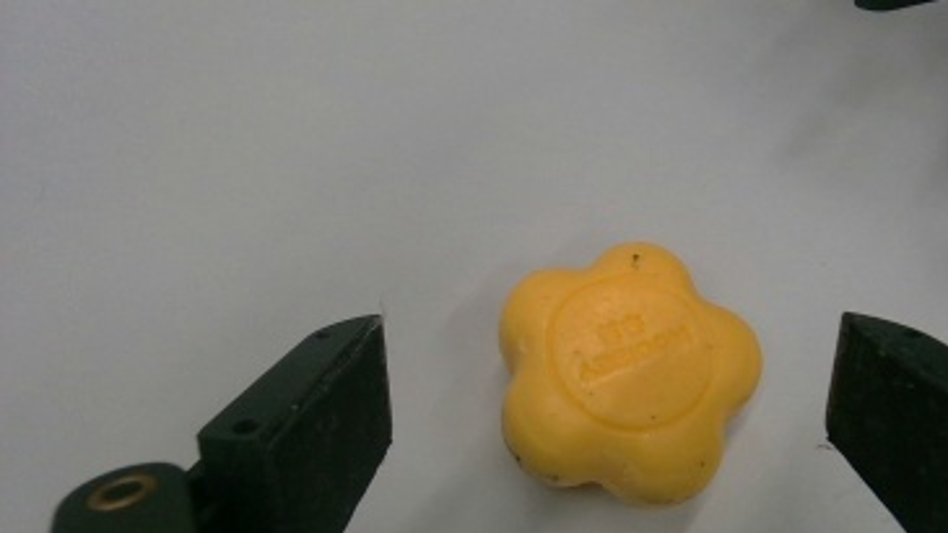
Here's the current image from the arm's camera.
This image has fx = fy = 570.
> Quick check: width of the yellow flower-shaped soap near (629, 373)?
2.3 in
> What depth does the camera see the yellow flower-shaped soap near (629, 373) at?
4.9 in
